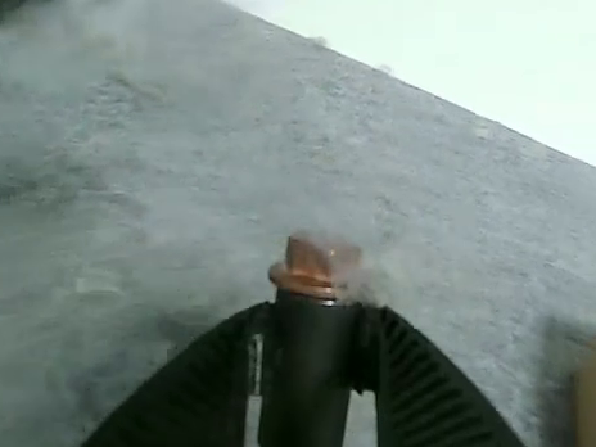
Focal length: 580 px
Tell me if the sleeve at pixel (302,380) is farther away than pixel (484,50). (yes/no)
no
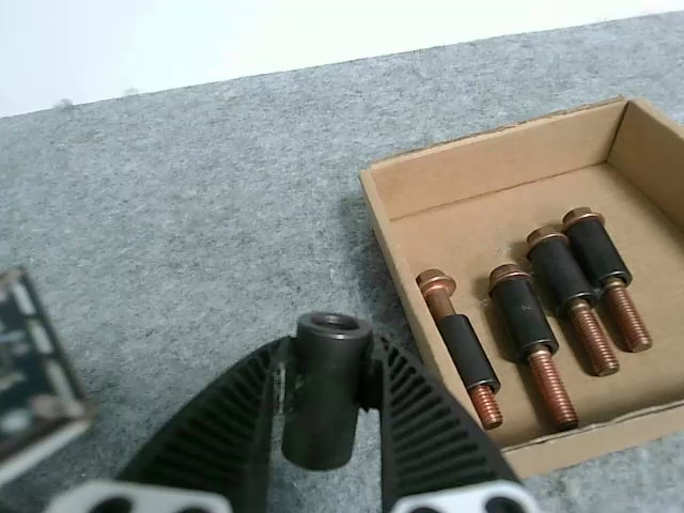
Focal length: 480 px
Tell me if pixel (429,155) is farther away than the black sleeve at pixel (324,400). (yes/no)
yes
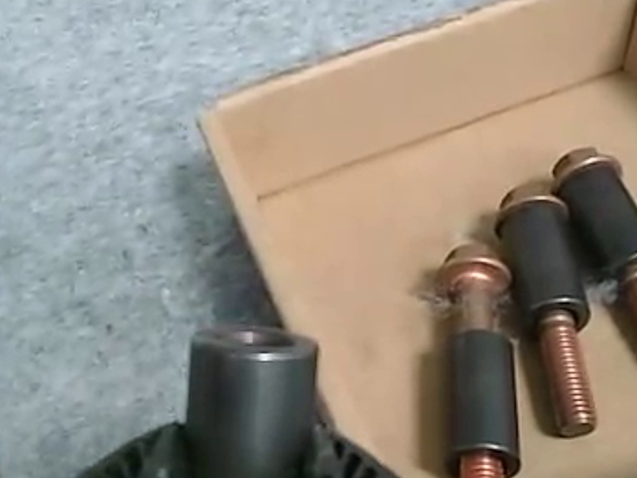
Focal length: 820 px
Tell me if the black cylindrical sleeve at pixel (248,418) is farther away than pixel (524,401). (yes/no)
no
